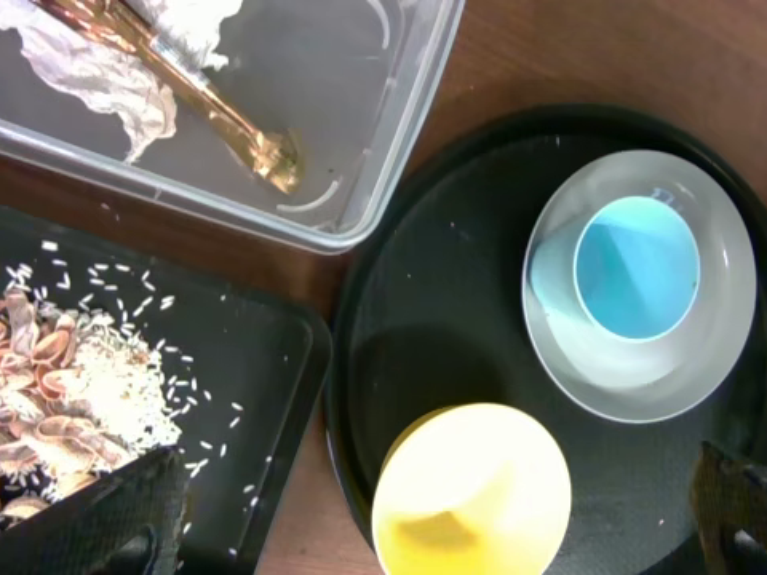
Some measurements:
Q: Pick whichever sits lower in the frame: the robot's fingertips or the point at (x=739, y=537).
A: the point at (x=739, y=537)
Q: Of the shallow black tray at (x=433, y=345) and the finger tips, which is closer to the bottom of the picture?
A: the finger tips
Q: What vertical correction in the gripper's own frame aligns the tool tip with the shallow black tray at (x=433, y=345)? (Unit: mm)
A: 111 millimeters down
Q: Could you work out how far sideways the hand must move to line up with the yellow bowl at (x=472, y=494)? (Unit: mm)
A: 19 millimeters right
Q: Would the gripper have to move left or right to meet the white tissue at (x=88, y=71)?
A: left
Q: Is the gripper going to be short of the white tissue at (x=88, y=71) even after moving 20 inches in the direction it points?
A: no
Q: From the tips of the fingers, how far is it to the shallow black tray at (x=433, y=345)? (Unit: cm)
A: about 24.5 centimeters
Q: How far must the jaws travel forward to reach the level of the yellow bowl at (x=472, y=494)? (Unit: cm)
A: about 17.7 centimeters
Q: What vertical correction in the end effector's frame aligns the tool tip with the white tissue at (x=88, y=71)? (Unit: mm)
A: 56 millimeters up
